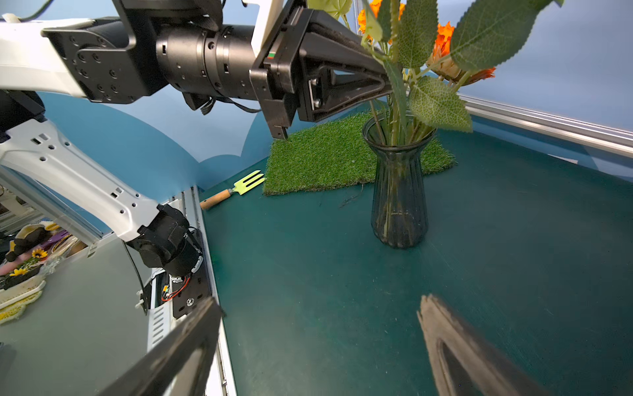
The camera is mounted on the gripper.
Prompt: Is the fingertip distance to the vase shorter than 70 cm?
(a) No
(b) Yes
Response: (b)

